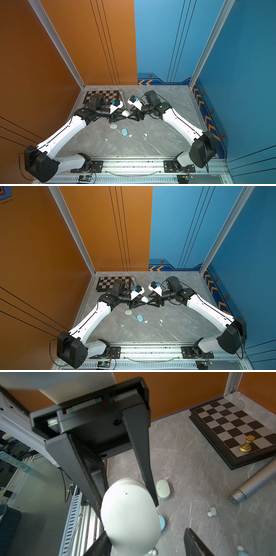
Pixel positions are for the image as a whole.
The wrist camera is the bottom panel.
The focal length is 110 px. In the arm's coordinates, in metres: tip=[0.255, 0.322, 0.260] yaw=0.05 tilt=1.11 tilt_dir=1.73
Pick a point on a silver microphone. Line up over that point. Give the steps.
Silver microphone: at (264, 474)
Going straight down, the gripper lands at: (146, 533)
Offset right in the picture ≈ 0.274 m
Offset up in the picture ≈ 0.149 m
Picture right, in the arm's axes = (cos(yaw), sin(yaw)) = (cos(0.05), sin(0.05)) = (0.999, 0.050)
Picture up, in the arm's axes = (-sin(yaw), cos(yaw)) = (-0.050, 0.999)
Move = offset right · picture right + offset up · picture up = 0.274 · (0.999, 0.050) + 0.149 · (-0.050, 0.999) = (0.266, 0.163) m
New position = tip + move = (0.255, 0.322) + (0.266, 0.163) = (0.521, 0.485) m
Length of the move = √(0.266² + 0.163²) = 0.312 m
Lined up before moving (within 0.02 m)? 0.312 ≥ 0.02, so no
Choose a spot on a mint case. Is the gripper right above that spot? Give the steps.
Mint case: at (163, 489)
Going straight down, the gripper lands at: (146, 533)
Offset right in the picture ≈ 0.001 m
Offset up in the picture ≈ 0.146 m
Picture right, in the arm's axes = (cos(yaw), sin(yaw)) = (cos(0.05), sin(0.05)) = (0.999, 0.050)
Picture up, in the arm's axes = (-sin(yaw), cos(yaw)) = (-0.050, 0.999)
Move = offset right · picture right + offset up · picture up = 0.001 · (0.999, 0.050) + 0.146 · (-0.050, 0.999) = (-0.006, 0.146) m
New position = tip + move = (0.255, 0.322) + (-0.006, 0.146) = (0.249, 0.468) m
Length of the move = √((-0.006)² + 0.146²) = 0.146 m
Lined up (within 0.02 m)? 0.146 ≥ 0.02, so no
